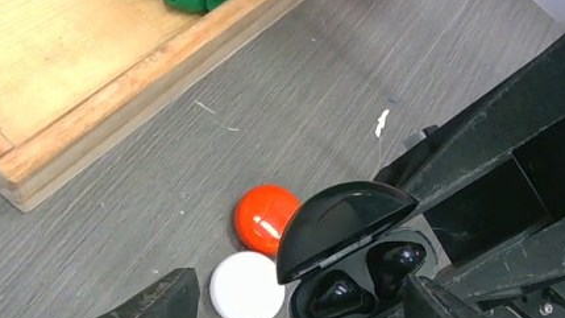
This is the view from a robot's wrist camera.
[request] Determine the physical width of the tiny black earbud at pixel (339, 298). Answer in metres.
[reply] Around 0.016m.
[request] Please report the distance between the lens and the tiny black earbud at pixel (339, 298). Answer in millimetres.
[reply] Around 148mm.
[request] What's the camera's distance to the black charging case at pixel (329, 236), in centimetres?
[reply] Around 14.1cm.
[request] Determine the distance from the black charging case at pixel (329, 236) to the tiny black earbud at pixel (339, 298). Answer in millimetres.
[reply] Around 19mm.
